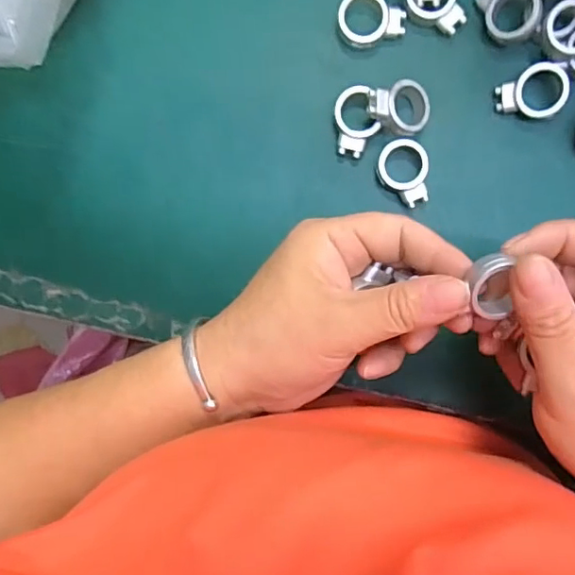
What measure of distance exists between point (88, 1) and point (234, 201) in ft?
0.42

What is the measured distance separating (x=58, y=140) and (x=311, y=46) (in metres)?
0.14

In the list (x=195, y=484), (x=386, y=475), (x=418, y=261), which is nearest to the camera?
(x=195, y=484)

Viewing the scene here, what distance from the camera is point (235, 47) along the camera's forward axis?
11.42 inches

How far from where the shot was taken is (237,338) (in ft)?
0.71

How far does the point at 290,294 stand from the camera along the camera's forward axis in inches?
8.41

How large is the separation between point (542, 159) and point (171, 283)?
21.0 centimetres

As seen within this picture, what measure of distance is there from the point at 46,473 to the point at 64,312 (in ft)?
0.33

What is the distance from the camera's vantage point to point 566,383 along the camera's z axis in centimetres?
19.4

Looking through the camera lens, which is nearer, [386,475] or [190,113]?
[386,475]

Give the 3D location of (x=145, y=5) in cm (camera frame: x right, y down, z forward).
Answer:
(-7.2, -14.5, 29.2)

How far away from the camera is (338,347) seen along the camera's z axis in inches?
8.27

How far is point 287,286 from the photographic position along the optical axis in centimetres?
21.6

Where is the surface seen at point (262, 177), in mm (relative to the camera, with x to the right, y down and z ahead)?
(-13, -58, 292)

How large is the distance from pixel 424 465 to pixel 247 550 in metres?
0.09

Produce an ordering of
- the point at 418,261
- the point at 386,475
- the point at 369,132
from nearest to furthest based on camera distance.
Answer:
the point at 386,475
the point at 418,261
the point at 369,132

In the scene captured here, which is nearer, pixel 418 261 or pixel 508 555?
pixel 508 555

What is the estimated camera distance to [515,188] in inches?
11.23

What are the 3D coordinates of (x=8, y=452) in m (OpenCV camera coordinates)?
(-0.117, 0.070, 0.230)

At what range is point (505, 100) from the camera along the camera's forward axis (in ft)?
0.91

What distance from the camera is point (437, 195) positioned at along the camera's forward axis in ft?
0.94

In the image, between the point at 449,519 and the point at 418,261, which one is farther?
the point at 418,261

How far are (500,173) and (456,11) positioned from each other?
0.275 ft
